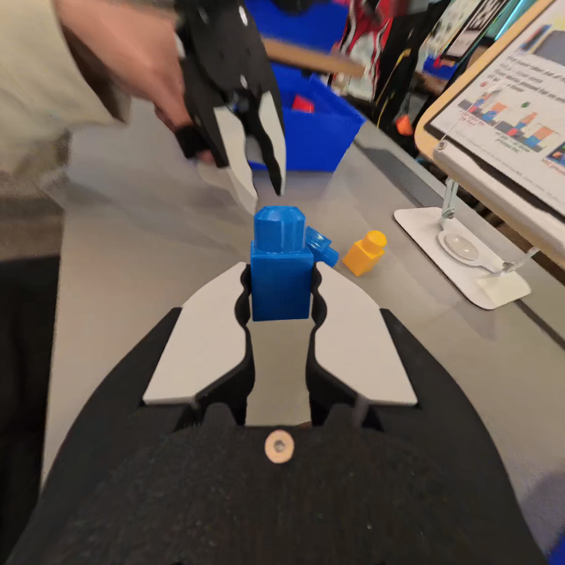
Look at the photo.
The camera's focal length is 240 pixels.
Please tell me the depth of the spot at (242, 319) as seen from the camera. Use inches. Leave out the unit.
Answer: 3.9
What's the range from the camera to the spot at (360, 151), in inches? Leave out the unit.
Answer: 23.4
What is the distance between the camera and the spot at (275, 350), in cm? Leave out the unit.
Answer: 23.4
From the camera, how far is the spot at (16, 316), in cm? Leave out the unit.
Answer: 30.7
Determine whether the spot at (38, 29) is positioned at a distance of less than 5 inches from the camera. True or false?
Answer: false
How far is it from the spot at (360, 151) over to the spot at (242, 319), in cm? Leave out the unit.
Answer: 63.9
